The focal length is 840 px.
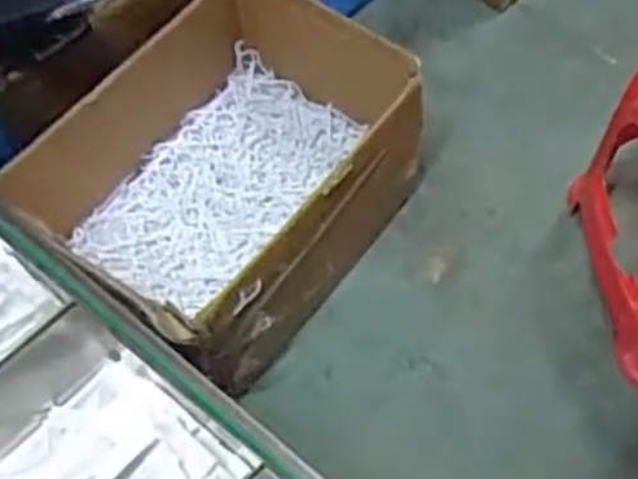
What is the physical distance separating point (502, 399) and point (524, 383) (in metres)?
0.03

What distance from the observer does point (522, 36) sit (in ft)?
3.70

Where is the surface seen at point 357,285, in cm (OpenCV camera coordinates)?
(4.5, 5.1, 92.6)

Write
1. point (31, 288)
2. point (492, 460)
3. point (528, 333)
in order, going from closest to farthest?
point (31, 288)
point (492, 460)
point (528, 333)

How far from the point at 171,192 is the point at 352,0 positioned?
1.304ft

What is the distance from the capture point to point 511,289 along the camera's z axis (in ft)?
3.05

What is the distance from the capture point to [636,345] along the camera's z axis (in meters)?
0.82

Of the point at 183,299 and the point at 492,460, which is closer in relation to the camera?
the point at 492,460

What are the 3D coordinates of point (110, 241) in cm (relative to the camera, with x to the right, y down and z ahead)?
(-21.3, 0.4, 94.4)

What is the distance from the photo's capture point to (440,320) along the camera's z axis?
2.992 feet

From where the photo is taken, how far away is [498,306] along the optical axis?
36.16 inches

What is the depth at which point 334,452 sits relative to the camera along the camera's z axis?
2.689ft

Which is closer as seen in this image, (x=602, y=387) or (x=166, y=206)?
(x=602, y=387)

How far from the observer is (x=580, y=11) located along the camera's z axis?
1.15 m

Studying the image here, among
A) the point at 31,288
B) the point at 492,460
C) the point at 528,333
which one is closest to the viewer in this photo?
the point at 31,288

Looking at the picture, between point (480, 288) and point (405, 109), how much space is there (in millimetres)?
222

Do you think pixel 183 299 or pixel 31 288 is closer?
pixel 31 288

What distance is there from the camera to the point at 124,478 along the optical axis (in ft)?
1.50

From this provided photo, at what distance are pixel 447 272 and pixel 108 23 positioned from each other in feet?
1.43

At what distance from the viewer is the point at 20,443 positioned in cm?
56.6

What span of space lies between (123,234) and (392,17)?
487 millimetres

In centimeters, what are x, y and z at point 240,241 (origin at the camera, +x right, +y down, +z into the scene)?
(-8.0, 0.4, 93.2)

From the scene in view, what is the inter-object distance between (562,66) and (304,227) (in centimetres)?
51.4
